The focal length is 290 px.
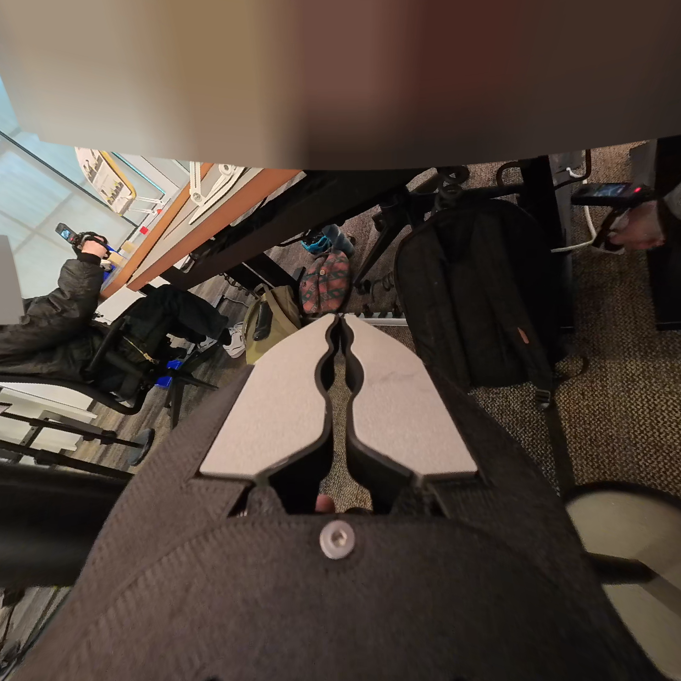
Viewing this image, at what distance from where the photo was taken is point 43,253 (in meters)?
3.343

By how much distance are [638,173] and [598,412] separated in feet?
2.157

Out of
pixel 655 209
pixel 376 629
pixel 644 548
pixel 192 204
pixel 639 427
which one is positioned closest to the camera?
pixel 376 629

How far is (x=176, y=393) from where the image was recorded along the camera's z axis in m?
1.600

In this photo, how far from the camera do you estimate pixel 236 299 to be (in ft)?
7.219

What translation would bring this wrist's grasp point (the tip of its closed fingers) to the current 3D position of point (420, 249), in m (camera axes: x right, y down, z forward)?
(0.156, -0.167, 0.414)

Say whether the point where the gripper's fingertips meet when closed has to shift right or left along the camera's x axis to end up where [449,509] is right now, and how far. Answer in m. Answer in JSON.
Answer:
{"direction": "right", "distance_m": 0.022}

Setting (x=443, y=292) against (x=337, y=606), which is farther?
(x=443, y=292)

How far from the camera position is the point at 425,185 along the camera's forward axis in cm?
102.0

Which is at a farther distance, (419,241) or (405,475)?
(419,241)

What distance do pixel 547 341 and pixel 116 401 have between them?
1.624m

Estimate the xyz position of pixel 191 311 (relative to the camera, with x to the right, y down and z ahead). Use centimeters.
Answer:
(-76.5, -15.0, 146.9)

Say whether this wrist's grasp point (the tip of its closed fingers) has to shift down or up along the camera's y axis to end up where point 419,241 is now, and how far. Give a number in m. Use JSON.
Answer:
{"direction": "up", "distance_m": 0.181}

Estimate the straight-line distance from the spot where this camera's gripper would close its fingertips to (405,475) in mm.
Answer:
90

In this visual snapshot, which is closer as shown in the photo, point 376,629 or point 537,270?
point 376,629

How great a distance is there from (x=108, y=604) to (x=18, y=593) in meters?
3.282

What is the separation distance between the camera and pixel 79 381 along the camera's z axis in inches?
48.63

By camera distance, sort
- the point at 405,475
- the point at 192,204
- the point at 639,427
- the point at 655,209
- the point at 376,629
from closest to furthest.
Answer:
the point at 376,629 < the point at 405,475 < the point at 639,427 < the point at 655,209 < the point at 192,204

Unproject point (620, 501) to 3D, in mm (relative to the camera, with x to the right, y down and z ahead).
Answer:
(466, 268, 476)

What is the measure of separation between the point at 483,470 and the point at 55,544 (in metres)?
0.418

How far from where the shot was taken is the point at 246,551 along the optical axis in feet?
0.156

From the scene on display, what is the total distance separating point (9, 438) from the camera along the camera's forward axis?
2.805m

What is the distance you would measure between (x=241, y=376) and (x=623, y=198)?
80.8 centimetres

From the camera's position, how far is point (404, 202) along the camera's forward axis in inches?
37.78

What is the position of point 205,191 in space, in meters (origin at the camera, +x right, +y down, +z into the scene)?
(-0.389, -0.430, 0.823)

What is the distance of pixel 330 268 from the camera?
1309 mm

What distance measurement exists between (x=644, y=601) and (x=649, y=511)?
12.3cm
